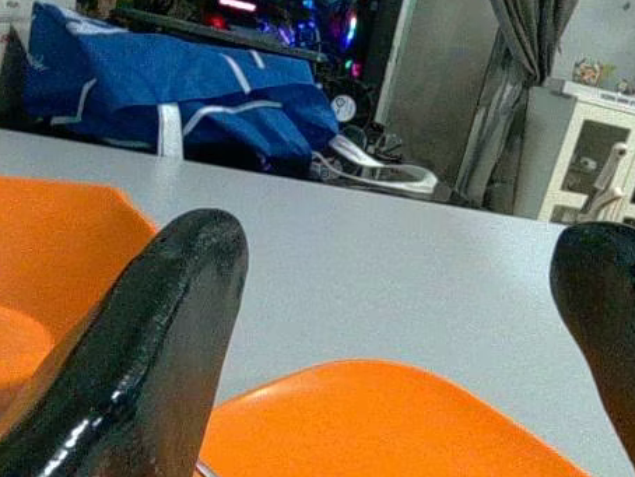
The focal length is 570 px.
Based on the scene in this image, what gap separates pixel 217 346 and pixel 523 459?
8.61 inches

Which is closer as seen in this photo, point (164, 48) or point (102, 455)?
point (102, 455)

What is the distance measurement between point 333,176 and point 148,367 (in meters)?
0.700

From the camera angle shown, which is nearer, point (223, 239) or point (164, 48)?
point (223, 239)

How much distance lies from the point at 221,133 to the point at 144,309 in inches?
25.33

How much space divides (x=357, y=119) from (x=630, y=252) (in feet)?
3.181

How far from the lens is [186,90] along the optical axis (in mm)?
654

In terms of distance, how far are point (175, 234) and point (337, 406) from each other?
0.203 meters

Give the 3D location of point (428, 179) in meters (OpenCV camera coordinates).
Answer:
(0.163, -0.086, 0.821)

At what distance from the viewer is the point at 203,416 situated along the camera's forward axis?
86mm

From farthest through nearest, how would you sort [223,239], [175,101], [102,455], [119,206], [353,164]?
1. [353,164]
2. [175,101]
3. [119,206]
4. [223,239]
5. [102,455]

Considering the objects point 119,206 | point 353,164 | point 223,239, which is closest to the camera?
point 223,239

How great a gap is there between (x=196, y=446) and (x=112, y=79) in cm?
61.2

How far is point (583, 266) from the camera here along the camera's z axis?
89mm

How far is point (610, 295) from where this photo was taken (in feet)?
0.267

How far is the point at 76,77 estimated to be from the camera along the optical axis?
0.655 metres

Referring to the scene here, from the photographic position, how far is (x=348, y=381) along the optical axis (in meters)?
0.285

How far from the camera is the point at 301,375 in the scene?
10.98 inches

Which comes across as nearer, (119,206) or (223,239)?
(223,239)

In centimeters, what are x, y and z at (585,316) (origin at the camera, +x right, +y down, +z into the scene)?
(4.4, 1.3, 9.1)

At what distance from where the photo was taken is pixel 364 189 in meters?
0.758

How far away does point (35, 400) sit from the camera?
2.36 inches

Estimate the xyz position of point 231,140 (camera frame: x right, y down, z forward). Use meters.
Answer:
(-0.105, -0.121, 0.701)
